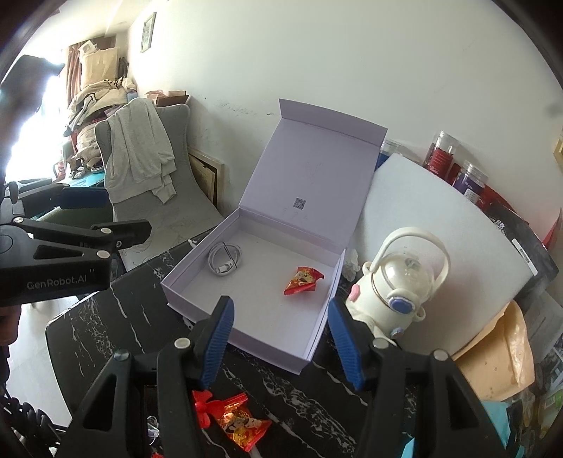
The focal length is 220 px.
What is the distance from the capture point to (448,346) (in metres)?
0.23

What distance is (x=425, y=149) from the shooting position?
1.249 feet

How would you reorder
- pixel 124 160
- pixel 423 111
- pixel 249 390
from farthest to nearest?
pixel 124 160 → pixel 423 111 → pixel 249 390

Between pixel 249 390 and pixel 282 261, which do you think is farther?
pixel 282 261

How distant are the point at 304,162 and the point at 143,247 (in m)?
0.68

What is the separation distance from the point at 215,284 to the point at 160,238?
569 mm

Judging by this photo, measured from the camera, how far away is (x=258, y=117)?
0.68 meters

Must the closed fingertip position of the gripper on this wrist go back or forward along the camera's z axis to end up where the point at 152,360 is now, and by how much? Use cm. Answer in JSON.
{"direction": "back", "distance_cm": 6.2}

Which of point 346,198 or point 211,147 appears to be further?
point 211,147

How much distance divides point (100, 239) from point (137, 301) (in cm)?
26.5

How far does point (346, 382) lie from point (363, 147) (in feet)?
1.40

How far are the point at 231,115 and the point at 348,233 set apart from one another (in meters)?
0.71

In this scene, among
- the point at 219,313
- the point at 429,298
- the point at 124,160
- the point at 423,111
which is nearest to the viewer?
the point at 219,313

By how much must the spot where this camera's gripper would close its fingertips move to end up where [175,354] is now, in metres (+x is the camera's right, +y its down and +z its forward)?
(-0.041, 0.006, -0.061)

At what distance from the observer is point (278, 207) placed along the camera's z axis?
16.03 inches

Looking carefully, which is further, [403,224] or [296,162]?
[296,162]

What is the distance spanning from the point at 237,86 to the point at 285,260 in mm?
710

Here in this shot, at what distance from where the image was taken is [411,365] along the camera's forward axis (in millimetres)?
62

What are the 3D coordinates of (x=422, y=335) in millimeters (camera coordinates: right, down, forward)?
(228, 146, 268)

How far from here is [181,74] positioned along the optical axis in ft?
2.80

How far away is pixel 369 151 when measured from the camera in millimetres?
385

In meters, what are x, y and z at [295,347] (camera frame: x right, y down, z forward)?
(0.023, 0.150, 0.289)

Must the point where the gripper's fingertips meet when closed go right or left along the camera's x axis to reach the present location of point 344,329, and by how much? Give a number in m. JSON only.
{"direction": "right", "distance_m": 0.028}

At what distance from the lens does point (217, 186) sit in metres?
1.01

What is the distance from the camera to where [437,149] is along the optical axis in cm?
33.0

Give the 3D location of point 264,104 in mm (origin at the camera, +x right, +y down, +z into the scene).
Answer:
(-53, -477, 634)

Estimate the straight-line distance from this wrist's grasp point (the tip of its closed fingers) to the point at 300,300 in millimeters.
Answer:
232
